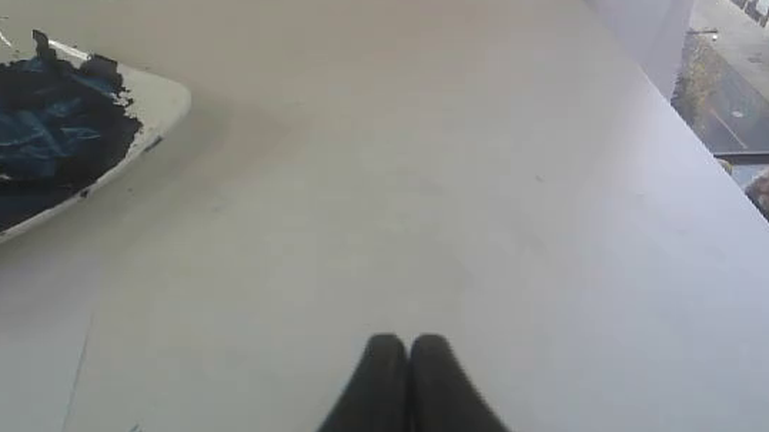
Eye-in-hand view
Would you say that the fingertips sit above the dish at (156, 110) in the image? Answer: no
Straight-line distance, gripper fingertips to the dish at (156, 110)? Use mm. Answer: 370
